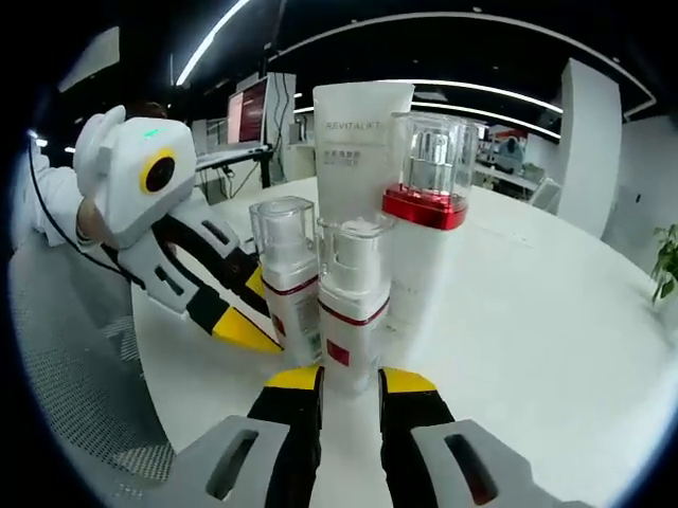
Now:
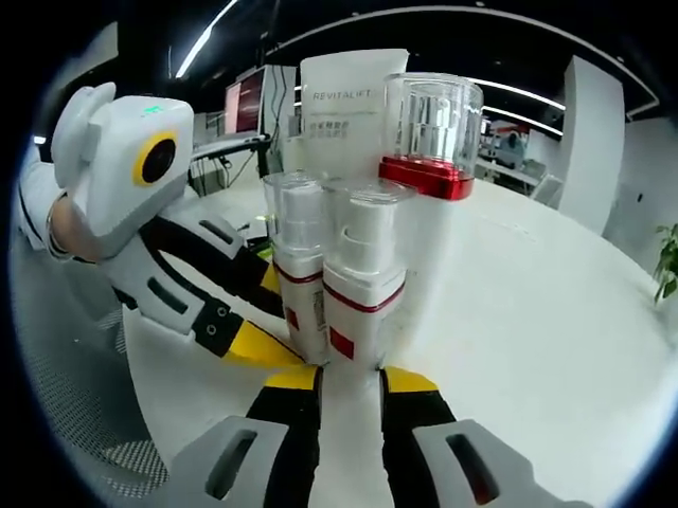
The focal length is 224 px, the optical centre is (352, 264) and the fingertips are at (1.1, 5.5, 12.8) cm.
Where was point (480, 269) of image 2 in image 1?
[479, 278]
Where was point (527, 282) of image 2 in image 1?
[524, 289]
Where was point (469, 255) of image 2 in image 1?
[469, 265]
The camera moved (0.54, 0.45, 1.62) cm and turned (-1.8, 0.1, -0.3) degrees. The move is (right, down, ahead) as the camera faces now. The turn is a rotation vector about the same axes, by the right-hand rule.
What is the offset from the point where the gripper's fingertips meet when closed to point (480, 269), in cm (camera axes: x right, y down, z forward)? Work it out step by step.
In image 1: (479, 278)
Lens distortion: too large to triangulate
Estimated depth ≈ 25.4 cm
Right of the camera ≈ 16.4 cm
Down from the camera ≈ 0.7 cm
From the fingertips = (right, down, depth) - fingertips = (16.4, 0.7, 25.4) - (1.1, 5.5, 12.8) = (15.3, -4.8, 12.6) cm
Between the fingers? no
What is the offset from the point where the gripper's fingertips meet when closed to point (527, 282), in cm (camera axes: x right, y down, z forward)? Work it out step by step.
In image 1: (524, 289)
Lens distortion: too large to triangulate
Estimated depth ≈ 23.4 cm
Right of the camera ≈ 23.5 cm
Down from the camera ≈ 2.4 cm
From the fingertips = (right, down, depth) - fingertips = (23.5, 2.4, 23.4) - (1.1, 5.5, 12.8) = (22.4, -3.1, 10.6) cm
Between the fingers? no
